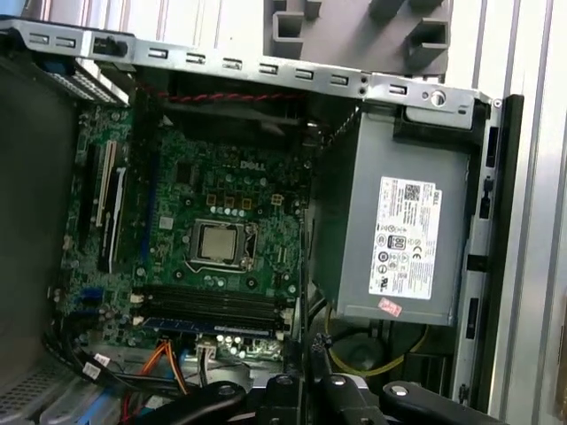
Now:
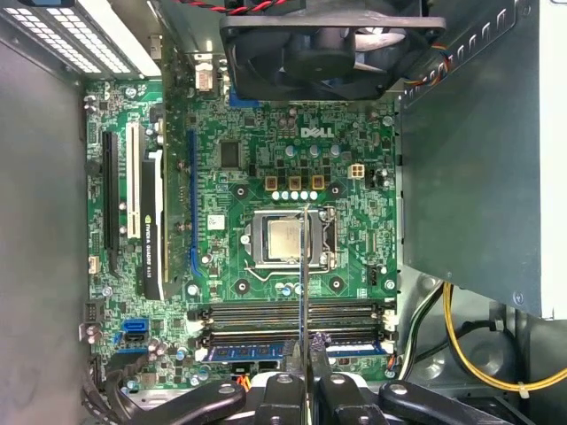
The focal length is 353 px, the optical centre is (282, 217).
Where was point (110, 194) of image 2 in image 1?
[88, 190]
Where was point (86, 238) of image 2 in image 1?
[64, 221]
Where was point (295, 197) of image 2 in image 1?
[227, 212]
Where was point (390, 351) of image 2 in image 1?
[281, 338]
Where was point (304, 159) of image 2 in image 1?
[240, 185]
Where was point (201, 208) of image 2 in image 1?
[156, 211]
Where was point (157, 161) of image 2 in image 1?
[121, 175]
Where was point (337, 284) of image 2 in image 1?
[251, 283]
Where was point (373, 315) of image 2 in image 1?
[275, 310]
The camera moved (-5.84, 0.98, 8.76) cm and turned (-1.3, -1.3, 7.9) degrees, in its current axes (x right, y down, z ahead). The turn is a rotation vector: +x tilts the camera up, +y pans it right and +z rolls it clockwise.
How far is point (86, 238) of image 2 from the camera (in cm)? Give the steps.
Same point in image 1: (64, 221)
Lens distortion: small
Without the rotation = (64, 221) rotated by (1.3, 1.3, -7.9) degrees = (77, 242)
Disparity in x = 77 - 86 = -9 px, too small to triangulate
Estimated depth ≈ 27.6 cm
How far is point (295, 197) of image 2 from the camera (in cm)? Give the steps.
Same point in image 1: (227, 212)
Lens distortion: small
Without the rotation = (227, 212) rotated by (1.3, 1.3, -7.9) degrees = (234, 211)
Disparity in x = 234 - 295 = -61 px
Pixels from centre = 234 - 282 = -48 px
Depth = (focal length × move right - pixels from centre × move ahead) / disparity = (353 × (-5.84) - (-48) × 8.76) / (-61) = (-2061.52 - (-420.48)) / (-61) = -1641.04 / (-61) = 26.9 cm
